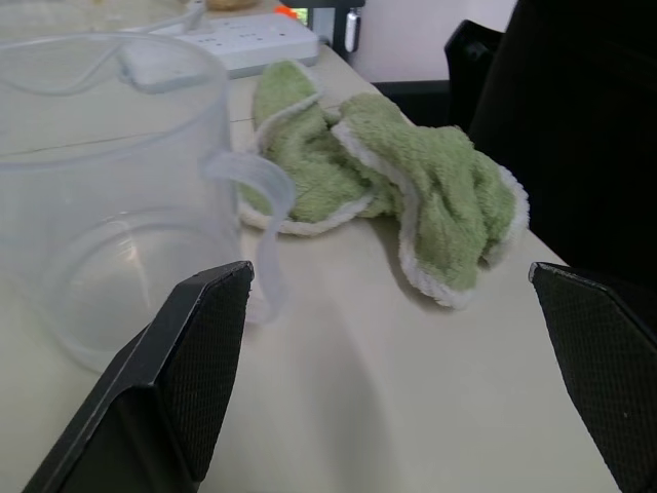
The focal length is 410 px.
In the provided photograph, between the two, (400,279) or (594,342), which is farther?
(400,279)

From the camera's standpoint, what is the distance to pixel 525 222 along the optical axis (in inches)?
8.19

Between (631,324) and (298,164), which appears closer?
(631,324)

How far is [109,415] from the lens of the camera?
5.3 centimetres

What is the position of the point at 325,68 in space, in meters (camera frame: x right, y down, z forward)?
(0.001, -0.181, 0.412)

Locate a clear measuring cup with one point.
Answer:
(103, 195)

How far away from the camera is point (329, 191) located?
0.22 metres

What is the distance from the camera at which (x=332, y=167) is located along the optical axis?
22.3 centimetres

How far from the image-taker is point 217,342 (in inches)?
2.98

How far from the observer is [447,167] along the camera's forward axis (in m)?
0.20

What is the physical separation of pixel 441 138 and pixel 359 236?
0.07 metres

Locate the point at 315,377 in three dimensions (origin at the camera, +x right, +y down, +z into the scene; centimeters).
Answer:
(-0.4, 5.5, 17.0)

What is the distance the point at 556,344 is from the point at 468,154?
0.13 metres

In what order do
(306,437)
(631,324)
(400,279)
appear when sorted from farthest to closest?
(400,279), (306,437), (631,324)

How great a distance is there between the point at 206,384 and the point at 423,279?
0.487ft

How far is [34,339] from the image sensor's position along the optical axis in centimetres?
17.1

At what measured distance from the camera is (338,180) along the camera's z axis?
0.728ft

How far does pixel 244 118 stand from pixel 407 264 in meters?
0.18
